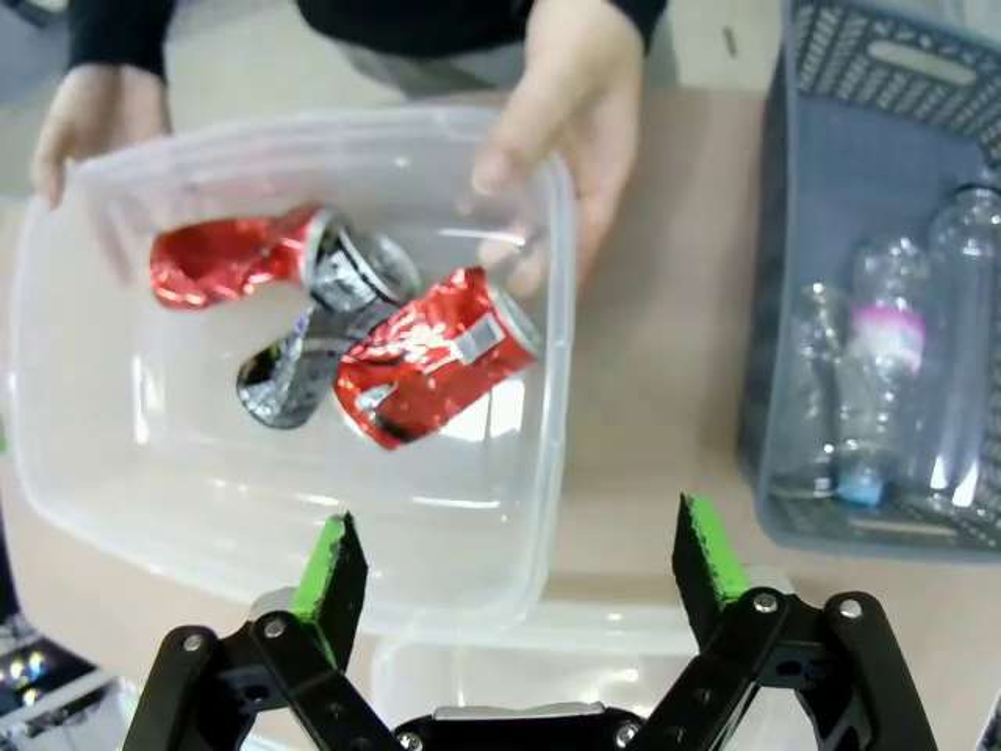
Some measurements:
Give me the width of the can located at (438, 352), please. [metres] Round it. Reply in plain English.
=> The can located at (438, 352) measures 0.06 m across.
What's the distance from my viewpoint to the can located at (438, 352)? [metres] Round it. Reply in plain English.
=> Seen from the camera, the can located at (438, 352) lies at a depth of 0.26 m.
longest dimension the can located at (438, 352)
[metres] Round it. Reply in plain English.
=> In real life, the can located at (438, 352) is about 0.09 m long.
